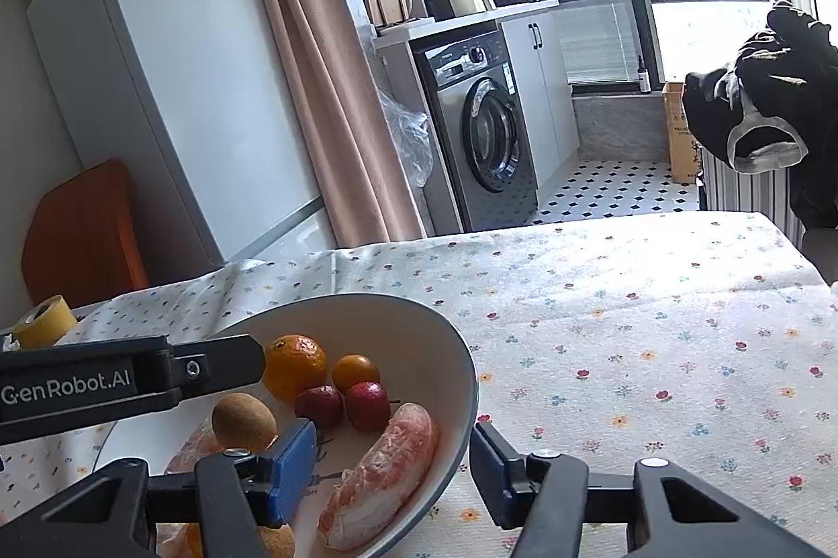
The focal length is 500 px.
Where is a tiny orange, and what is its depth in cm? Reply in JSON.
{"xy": [295, 363], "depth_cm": 26.8}
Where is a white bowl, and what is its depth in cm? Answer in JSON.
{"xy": [422, 356], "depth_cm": 25.3}
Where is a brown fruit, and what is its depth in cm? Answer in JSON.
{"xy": [242, 423], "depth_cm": 19.6}
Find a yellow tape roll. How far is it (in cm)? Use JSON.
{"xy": [45, 323], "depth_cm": 47.2}
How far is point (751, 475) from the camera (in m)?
0.16
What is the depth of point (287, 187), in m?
1.12
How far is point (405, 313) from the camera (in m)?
0.27
